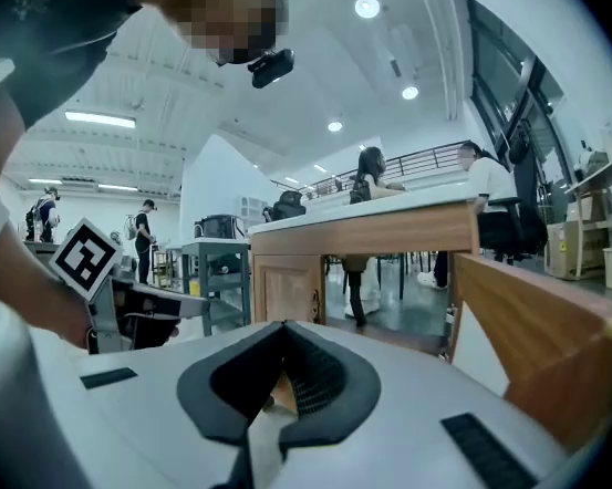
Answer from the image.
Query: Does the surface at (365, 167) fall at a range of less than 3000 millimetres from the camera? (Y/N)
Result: Y.
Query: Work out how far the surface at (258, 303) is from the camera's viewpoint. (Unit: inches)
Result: 20.5
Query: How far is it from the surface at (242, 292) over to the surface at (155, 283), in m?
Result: 2.974
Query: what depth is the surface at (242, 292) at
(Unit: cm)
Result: 119.7
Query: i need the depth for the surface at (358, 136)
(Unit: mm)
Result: 5372
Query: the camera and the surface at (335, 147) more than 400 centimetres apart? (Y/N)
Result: Y.
